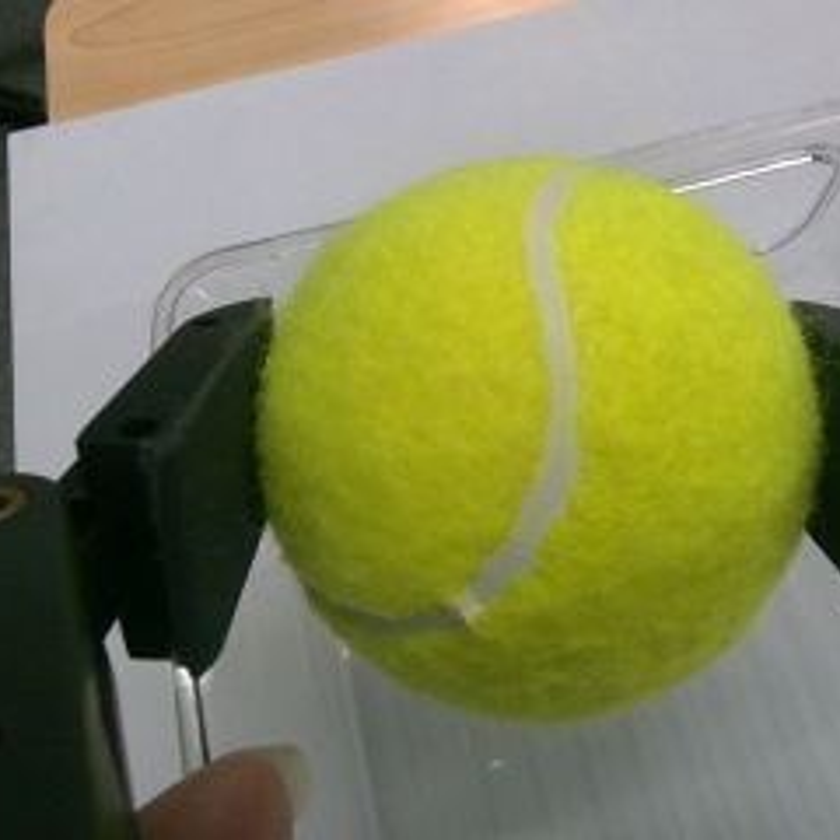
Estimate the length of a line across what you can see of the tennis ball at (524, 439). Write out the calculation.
Actual size ≈ 6.8 cm
Edge pixels: (260, 439), (817, 439)
Size in pixels = 817 − 260 = 557 px
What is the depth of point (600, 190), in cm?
8.8
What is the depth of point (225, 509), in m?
0.088
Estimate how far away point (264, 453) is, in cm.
9.5
